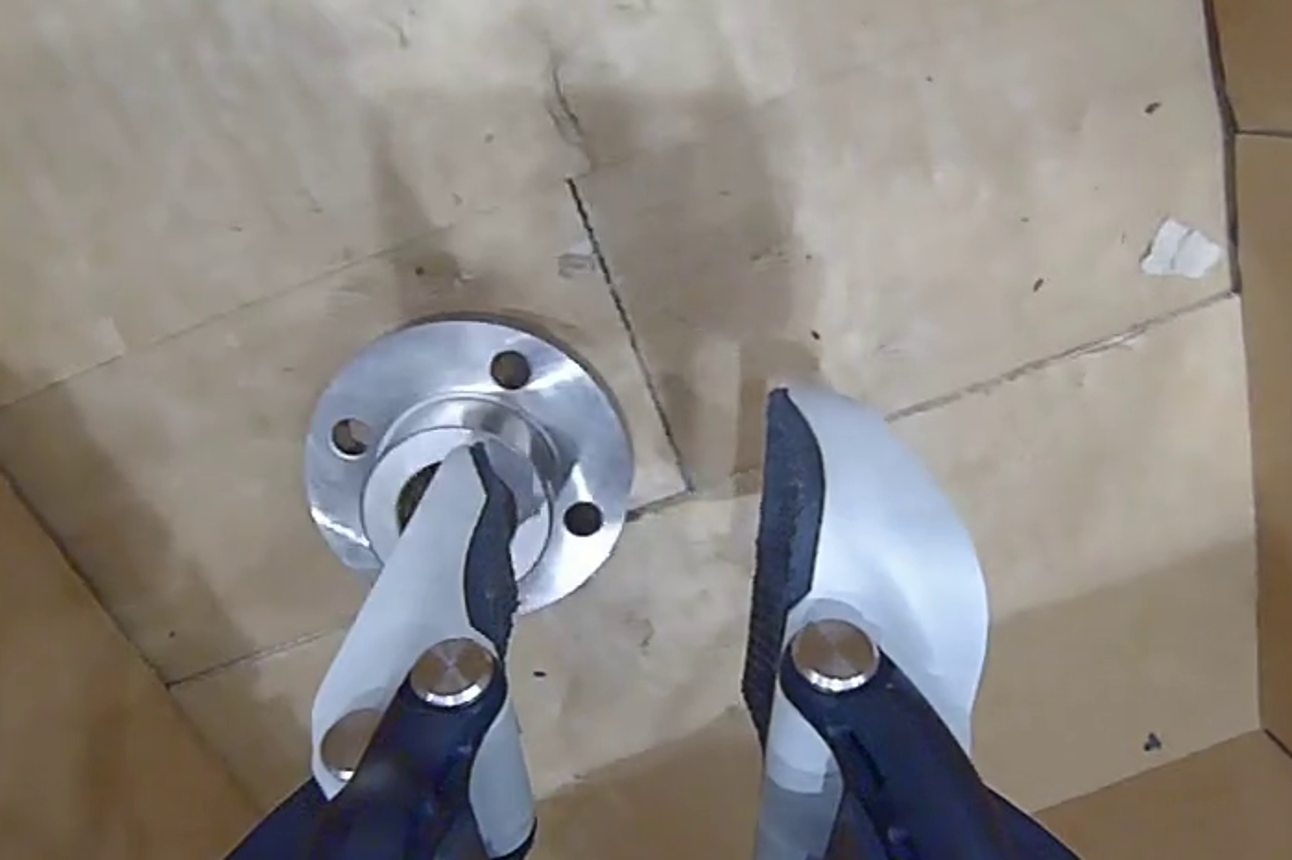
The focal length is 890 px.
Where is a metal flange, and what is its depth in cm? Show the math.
Location: (438, 386)
Opposite edges: (313, 419), (627, 491)
Span in the image = √((627 - 313)² + (491 - 419)²) = 322 px
Actual span ≈ 5.4 cm
Distance = focal length × actual span / span in the image = 890 × 5.4 / 322 = 14.9 cm
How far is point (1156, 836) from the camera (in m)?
0.20
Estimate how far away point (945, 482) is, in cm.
17.3
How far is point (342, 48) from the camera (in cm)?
13.1
